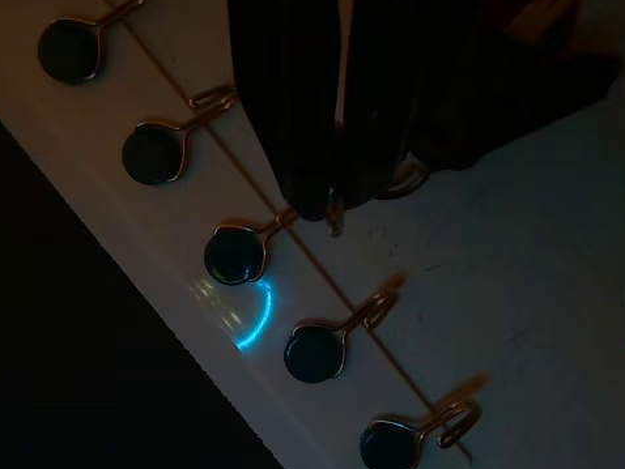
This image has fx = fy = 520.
pixel (332, 448) camera distance: 188 millimetres
pixel (254, 177) depth value: 176 millimetres
depth reading for pixel (154, 457): 196 millimetres
